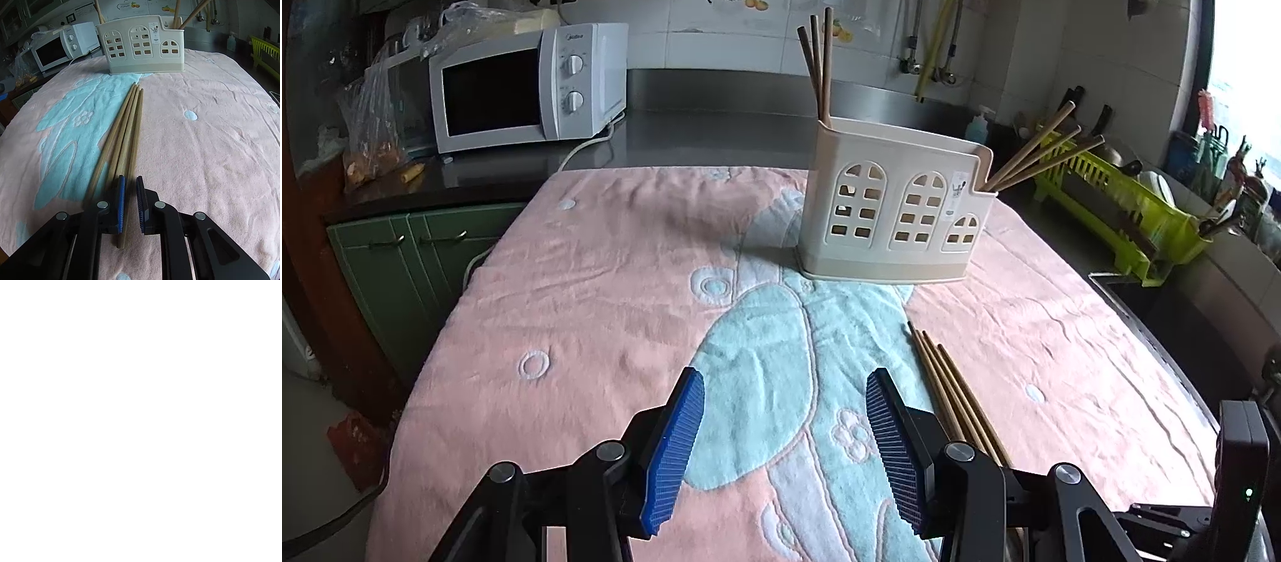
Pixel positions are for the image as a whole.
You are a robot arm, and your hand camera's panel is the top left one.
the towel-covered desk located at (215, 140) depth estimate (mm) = 149
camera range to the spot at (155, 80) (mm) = 257
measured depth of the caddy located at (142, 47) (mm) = 246
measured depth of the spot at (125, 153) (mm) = 151
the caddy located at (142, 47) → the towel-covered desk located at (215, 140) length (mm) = 244
